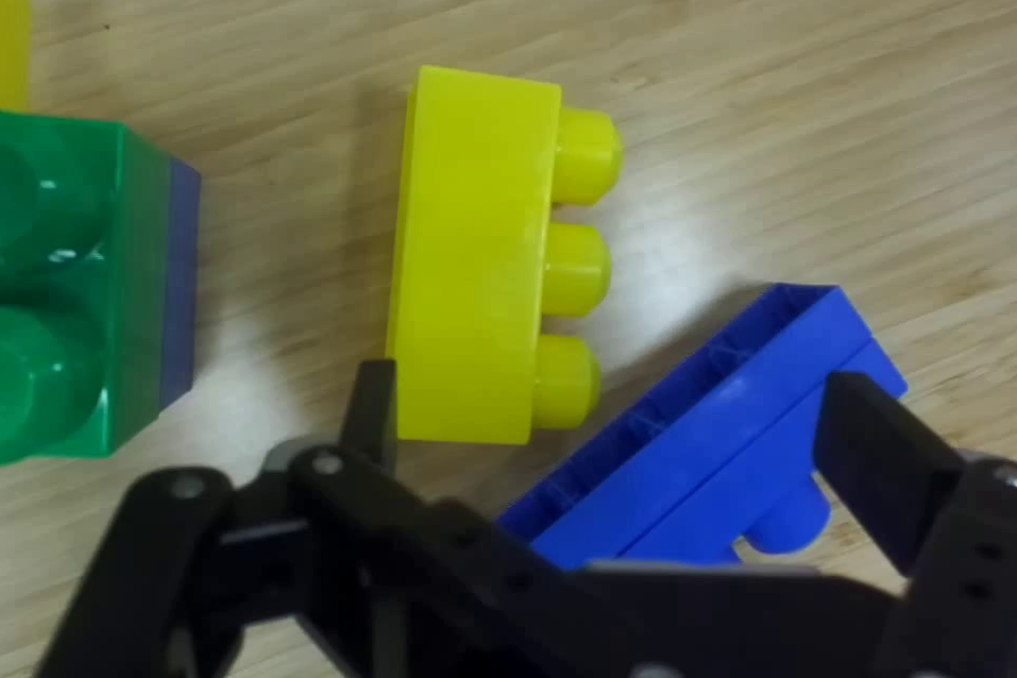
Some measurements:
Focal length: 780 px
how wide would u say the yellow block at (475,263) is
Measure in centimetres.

5.5 centimetres

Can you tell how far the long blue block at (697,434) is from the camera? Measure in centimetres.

19.8 centimetres

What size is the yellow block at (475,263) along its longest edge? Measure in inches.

3.5 inches

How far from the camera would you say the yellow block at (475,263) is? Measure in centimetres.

19.0 centimetres

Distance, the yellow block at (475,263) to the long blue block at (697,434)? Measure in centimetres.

7.1 centimetres

